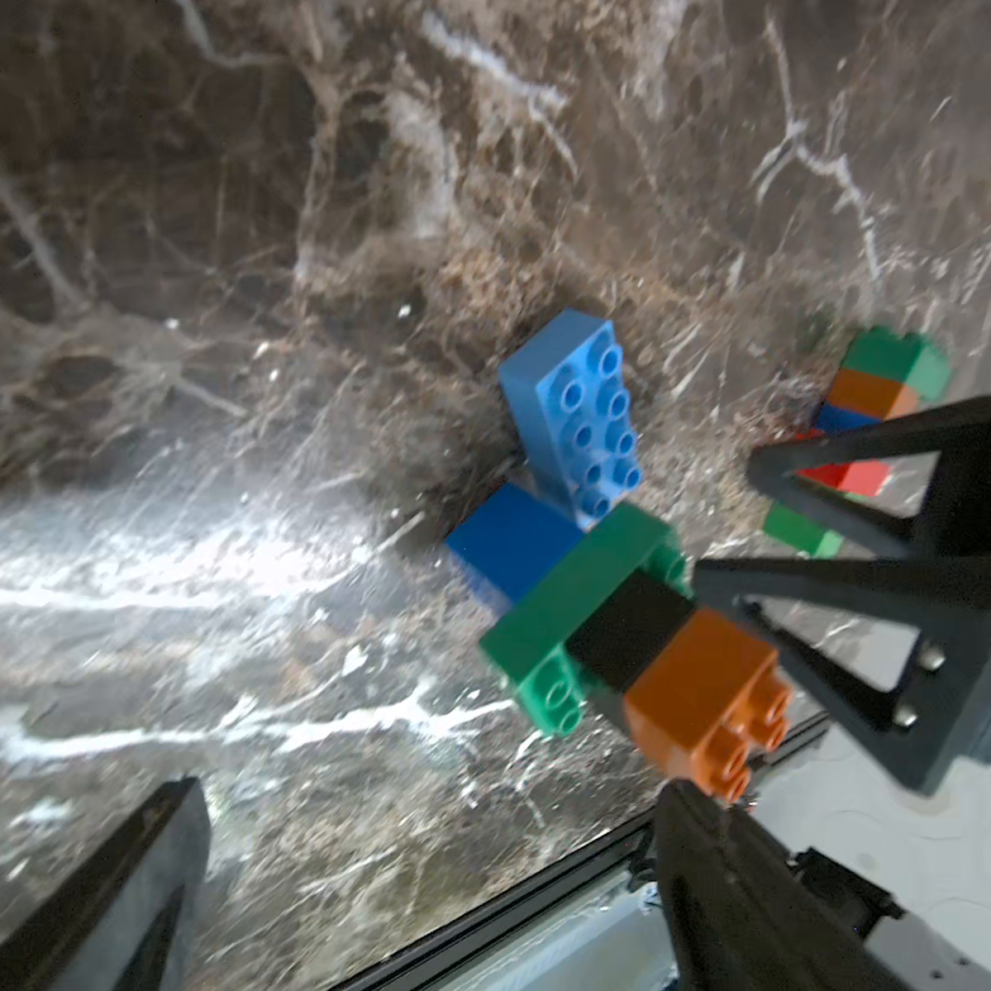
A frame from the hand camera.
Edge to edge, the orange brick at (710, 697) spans 35mm.
